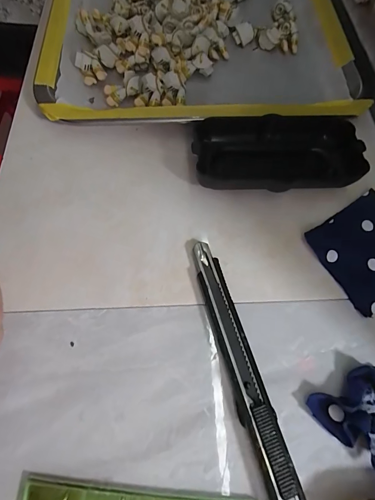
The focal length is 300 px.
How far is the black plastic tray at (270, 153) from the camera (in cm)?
21.5
